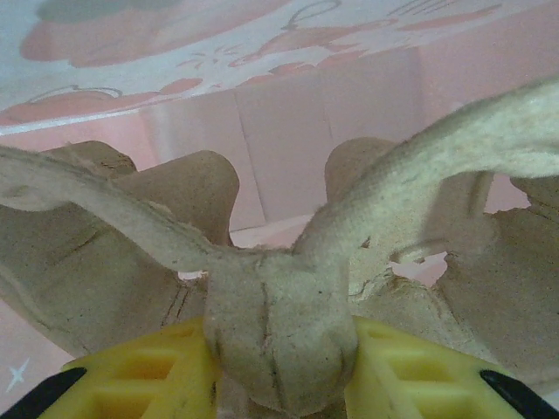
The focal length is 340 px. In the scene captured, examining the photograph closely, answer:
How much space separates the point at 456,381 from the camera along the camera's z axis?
2.38 inches

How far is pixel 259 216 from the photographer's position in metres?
0.282

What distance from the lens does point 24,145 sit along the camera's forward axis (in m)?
0.254

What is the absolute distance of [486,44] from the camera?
0.240m

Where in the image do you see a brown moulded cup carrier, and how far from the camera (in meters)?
[132, 219], 0.067 meters

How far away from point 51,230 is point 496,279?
14.0cm

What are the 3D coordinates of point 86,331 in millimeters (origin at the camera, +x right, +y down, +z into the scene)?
(-59, 37, 104)

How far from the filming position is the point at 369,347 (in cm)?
7.2

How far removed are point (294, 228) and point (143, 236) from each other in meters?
0.220

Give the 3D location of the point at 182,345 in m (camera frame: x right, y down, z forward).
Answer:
(-0.020, 0.029, 0.073)

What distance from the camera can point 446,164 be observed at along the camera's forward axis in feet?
0.214

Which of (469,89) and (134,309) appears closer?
(134,309)

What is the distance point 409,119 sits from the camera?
25.7cm

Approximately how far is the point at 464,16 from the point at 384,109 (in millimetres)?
79

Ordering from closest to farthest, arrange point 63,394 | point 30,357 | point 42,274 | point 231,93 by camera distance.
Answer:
1. point 63,394
2. point 42,274
3. point 231,93
4. point 30,357

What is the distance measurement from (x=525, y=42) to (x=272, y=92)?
181 mm

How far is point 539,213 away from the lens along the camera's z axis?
107mm

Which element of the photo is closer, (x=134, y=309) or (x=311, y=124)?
(x=134, y=309)
